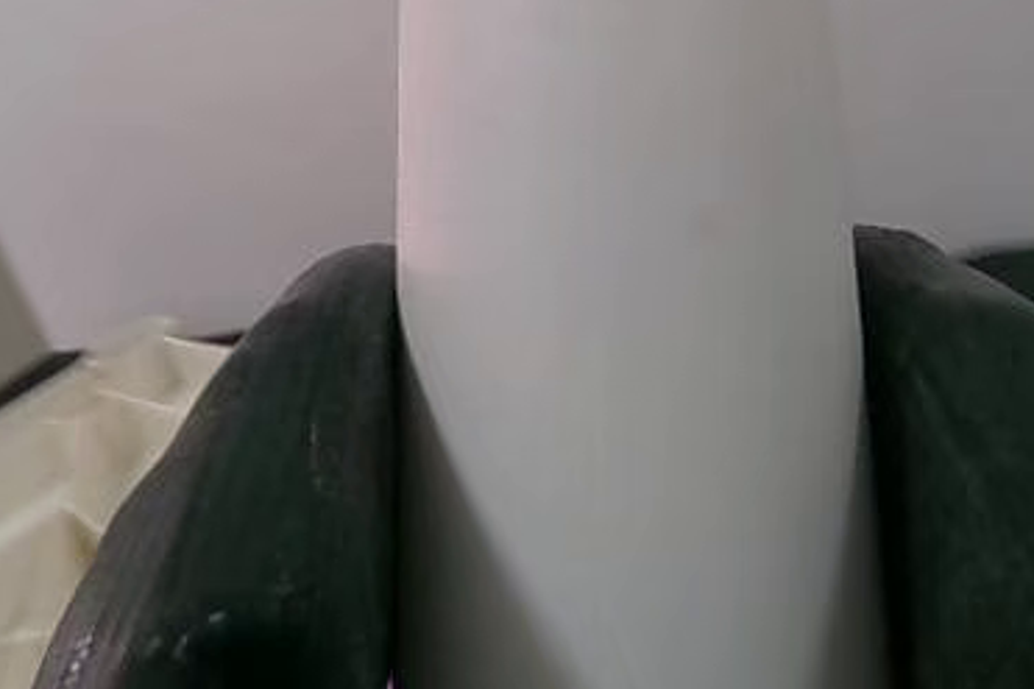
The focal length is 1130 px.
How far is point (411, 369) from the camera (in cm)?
7.7
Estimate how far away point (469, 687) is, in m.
0.07
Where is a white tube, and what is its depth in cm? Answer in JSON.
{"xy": [642, 687], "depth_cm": 6.6}
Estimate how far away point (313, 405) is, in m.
0.07
